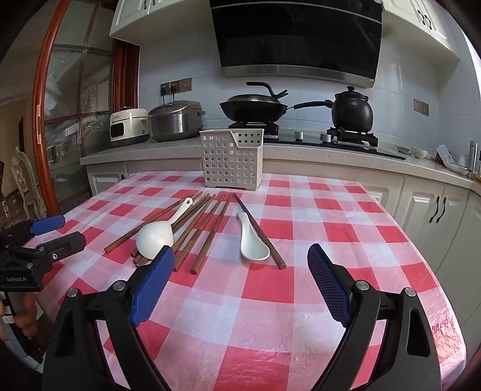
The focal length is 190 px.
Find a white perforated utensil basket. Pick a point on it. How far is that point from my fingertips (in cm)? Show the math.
Where the fingertips would meet: at (243, 250), depth ~ 12.9 cm
White perforated utensil basket: at (231, 152), depth ~ 43.6 cm
Ahead = object depth - fingertip depth = 43.6 - 12.9 = 30.7 cm
Right of the fingertips ~ -2.6 cm
Down from the fingertips ~ -14.7 cm
Distance = sqrt(ahead**2 + right**2 + down**2) = sqrt(30.7**2 + (-2.6)**2 + (-14.7)**2) = 34.1 cm
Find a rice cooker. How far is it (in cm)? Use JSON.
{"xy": [129, 125], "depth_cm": 89.5}
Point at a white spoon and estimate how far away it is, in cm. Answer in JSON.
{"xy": [156, 235], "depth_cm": 23.7}
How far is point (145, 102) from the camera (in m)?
1.14
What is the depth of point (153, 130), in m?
0.82
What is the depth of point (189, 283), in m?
0.20
